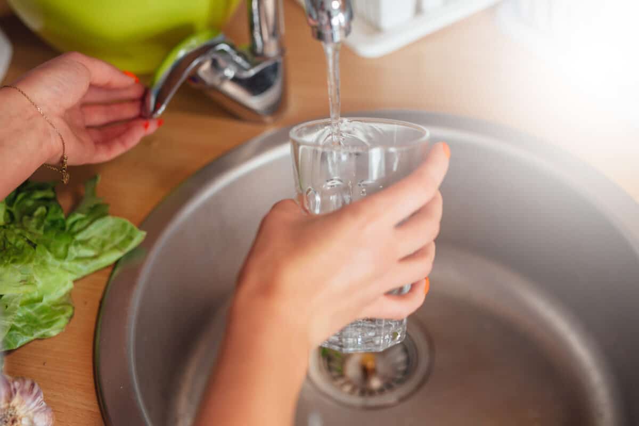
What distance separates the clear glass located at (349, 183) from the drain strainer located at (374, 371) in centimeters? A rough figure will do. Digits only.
19

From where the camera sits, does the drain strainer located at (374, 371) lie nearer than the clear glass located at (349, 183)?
no

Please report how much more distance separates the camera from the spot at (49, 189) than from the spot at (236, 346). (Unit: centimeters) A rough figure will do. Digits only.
14

